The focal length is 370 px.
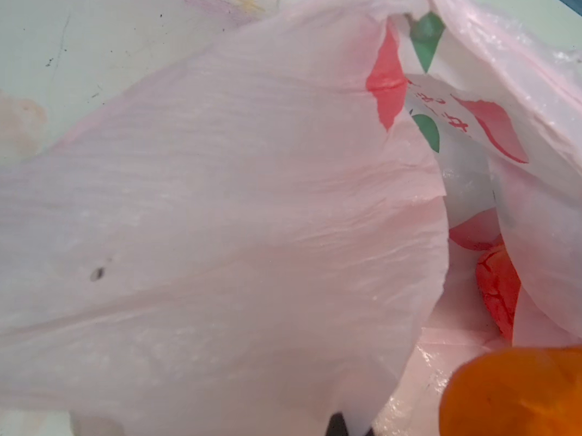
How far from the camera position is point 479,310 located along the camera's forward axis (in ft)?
0.81

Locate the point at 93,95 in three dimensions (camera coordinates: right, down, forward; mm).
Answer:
(-115, -69, 239)

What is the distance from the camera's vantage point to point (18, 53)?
0.24m

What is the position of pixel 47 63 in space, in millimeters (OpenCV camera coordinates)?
(-140, -86, 239)

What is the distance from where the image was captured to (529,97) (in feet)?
0.37

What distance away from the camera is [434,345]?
0.765 feet

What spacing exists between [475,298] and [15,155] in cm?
29.2

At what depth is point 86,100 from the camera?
237 millimetres

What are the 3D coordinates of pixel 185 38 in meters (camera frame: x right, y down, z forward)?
(-0.070, -0.116, 0.264)

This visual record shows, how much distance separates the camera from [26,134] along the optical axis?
22.5cm

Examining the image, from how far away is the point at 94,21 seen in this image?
25.3 centimetres

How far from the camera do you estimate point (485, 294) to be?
0.781 feet

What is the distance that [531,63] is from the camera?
110 millimetres
